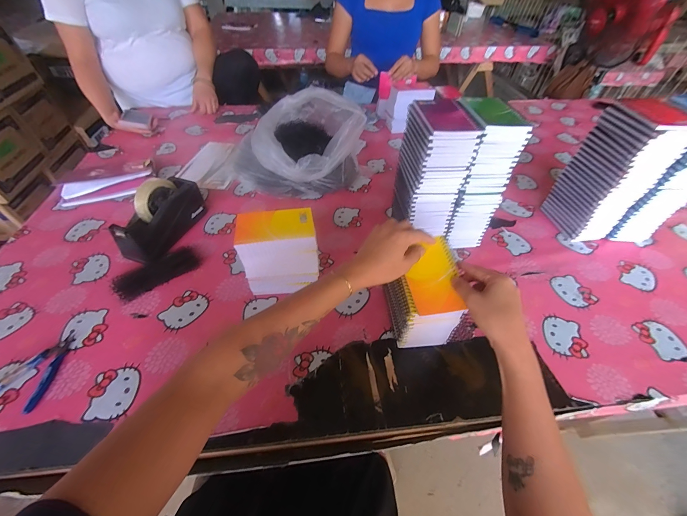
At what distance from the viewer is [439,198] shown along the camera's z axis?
1.874 ft

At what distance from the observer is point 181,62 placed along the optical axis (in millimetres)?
1169

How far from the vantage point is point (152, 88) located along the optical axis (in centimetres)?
118.3

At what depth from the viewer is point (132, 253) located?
2.045 ft

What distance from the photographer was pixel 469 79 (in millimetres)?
2326

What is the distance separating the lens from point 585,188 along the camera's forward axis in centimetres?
67.0

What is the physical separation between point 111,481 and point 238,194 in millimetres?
714

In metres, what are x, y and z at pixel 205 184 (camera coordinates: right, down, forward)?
(-0.402, -0.215, 0.853)

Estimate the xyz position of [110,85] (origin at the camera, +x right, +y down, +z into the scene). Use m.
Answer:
(-0.937, -0.694, 1.176)

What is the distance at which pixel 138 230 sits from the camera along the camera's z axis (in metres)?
0.620

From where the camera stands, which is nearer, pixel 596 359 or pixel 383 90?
pixel 596 359

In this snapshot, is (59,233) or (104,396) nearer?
(104,396)

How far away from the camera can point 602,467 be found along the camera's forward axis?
1145 mm

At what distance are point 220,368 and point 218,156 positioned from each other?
2.675 feet

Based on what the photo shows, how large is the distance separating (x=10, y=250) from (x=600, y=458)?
201.4cm

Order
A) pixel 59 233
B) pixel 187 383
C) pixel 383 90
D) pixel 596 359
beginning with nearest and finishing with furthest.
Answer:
1. pixel 187 383
2. pixel 596 359
3. pixel 59 233
4. pixel 383 90

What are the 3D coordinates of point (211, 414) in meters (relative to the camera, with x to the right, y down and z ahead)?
(-0.132, 0.158, 0.294)

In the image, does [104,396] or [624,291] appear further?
[624,291]

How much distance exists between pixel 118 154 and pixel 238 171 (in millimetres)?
473

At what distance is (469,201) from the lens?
0.589m

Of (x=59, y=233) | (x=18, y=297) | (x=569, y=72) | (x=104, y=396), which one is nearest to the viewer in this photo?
(x=104, y=396)

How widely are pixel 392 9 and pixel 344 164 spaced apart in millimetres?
828

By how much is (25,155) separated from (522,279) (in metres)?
2.453
